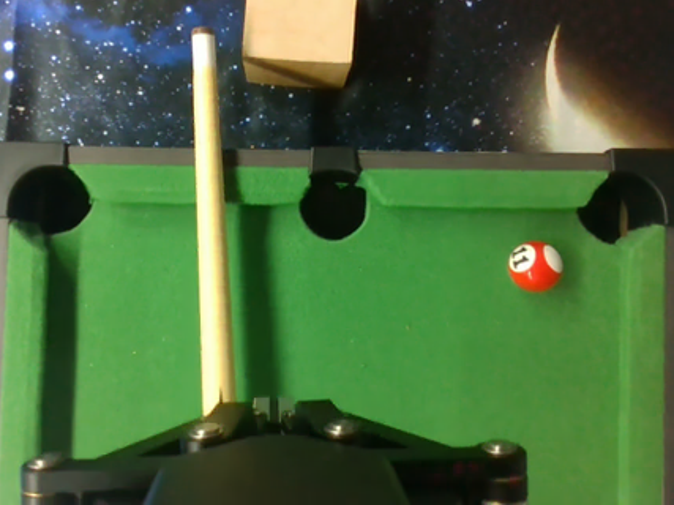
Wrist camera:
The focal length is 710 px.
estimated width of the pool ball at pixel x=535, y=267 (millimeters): 25
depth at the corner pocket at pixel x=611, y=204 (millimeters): 381
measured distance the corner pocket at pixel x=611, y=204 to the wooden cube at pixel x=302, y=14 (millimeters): 192
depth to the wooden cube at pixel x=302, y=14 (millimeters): 373
